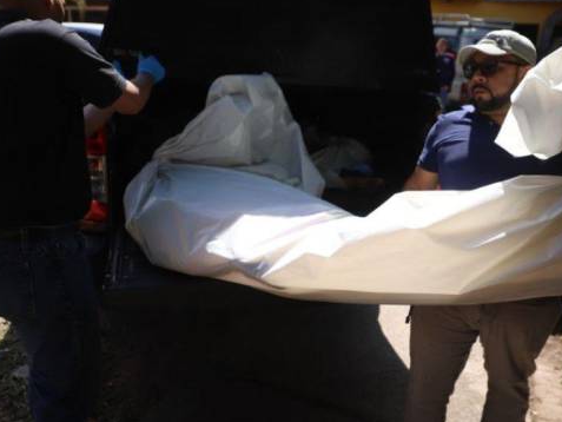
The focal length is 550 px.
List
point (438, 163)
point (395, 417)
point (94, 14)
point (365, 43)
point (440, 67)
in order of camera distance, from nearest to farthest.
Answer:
1. point (438, 163)
2. point (395, 417)
3. point (365, 43)
4. point (440, 67)
5. point (94, 14)

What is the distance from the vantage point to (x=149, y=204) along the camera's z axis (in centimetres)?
235

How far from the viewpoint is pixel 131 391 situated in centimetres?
298

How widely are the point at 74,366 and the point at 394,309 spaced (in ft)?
8.33

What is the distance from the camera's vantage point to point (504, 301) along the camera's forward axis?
1828 mm

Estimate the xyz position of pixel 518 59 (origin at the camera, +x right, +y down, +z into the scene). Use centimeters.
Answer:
(95, -61, 214)

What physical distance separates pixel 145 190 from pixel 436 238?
134cm

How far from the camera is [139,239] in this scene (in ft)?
7.75

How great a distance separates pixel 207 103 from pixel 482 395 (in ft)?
7.31

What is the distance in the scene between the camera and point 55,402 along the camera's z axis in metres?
2.08

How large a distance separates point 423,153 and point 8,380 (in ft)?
7.99

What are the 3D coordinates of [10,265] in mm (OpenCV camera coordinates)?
(-945, 187, 1952)

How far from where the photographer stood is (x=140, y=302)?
7.01 ft

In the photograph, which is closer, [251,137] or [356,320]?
[251,137]

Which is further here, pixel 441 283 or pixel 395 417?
pixel 395 417

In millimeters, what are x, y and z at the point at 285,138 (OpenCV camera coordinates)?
(28, -410, 3052)

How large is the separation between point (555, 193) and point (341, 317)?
2.32m

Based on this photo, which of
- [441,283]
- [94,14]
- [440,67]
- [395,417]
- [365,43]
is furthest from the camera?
[94,14]

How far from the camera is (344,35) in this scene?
353cm

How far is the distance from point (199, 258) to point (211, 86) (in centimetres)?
122

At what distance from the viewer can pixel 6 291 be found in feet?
6.47

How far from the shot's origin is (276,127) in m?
3.01

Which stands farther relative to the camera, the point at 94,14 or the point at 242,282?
the point at 94,14
